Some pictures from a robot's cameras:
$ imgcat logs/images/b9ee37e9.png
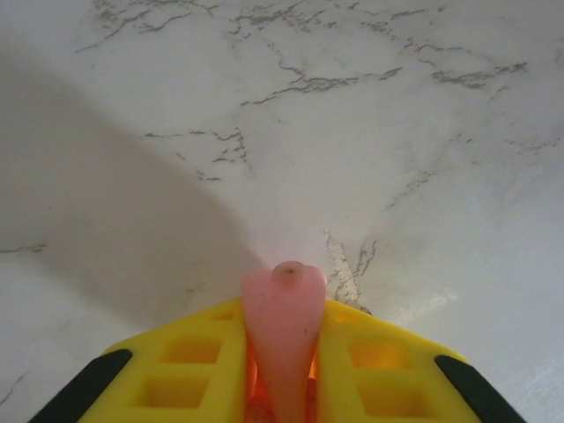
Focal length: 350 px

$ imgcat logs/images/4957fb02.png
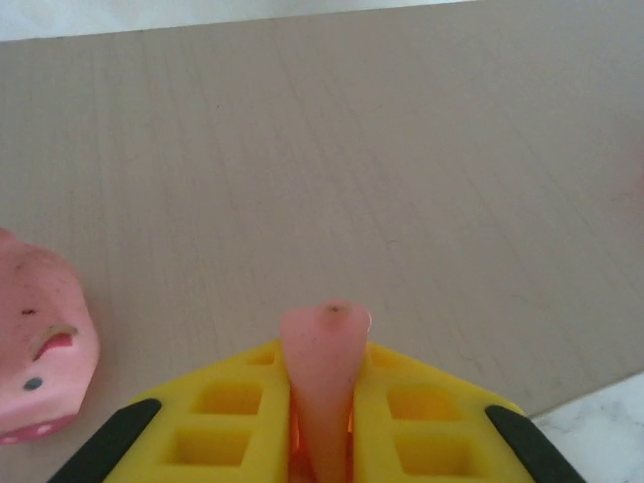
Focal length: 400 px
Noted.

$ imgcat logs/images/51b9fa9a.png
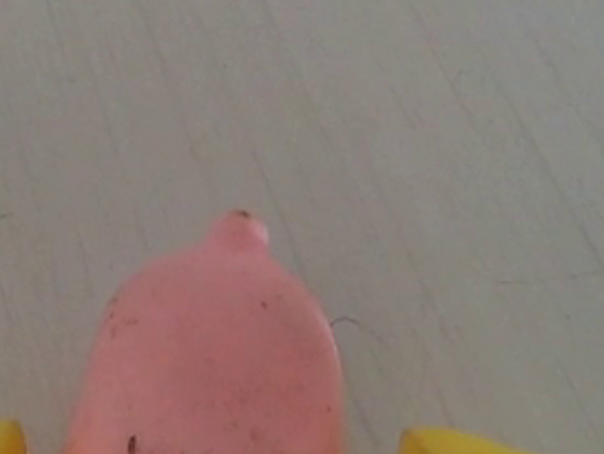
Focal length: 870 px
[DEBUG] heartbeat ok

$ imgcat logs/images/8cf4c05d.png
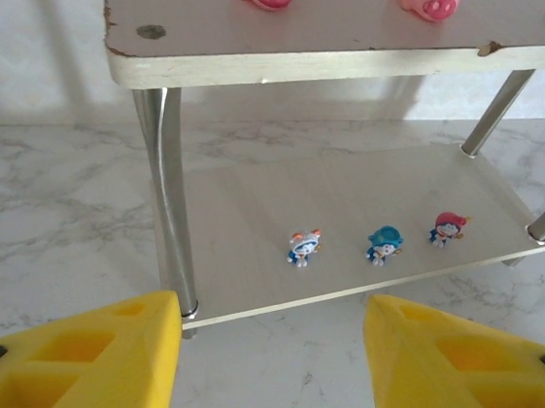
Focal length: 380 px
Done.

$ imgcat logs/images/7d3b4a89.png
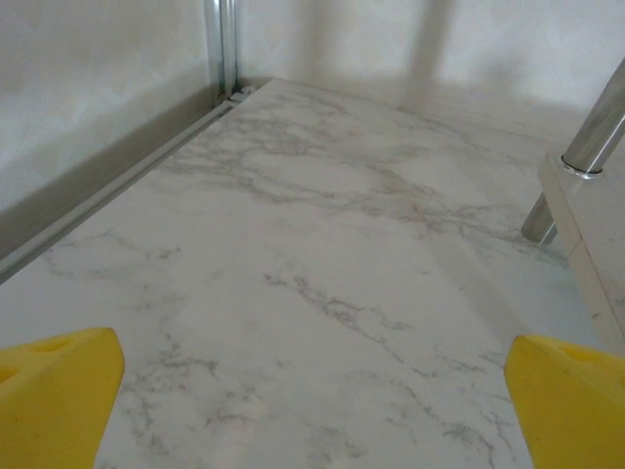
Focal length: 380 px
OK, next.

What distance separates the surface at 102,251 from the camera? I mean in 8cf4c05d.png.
The camera is 477 millimetres from the surface at 102,251.
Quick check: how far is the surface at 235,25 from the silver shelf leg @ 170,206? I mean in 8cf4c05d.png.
Around 118 millimetres.
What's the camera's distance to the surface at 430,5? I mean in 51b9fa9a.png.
Looks like 149 millimetres.
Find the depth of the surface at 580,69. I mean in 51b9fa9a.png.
150 millimetres or so.
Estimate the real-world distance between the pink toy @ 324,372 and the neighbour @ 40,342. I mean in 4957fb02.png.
63 millimetres
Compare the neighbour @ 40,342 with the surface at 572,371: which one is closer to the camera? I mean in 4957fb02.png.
The closer one is the neighbour @ 40,342.
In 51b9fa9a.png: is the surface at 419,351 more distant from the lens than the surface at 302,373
Yes.
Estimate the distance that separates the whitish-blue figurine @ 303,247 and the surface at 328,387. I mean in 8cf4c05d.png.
The distance is about 156 millimetres.
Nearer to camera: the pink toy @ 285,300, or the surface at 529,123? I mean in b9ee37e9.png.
I'd say the pink toy @ 285,300.
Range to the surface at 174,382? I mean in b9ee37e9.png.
Its depth is about 58 millimetres.
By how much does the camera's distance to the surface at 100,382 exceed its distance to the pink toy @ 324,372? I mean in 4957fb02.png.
It's 29 millimetres deeper.
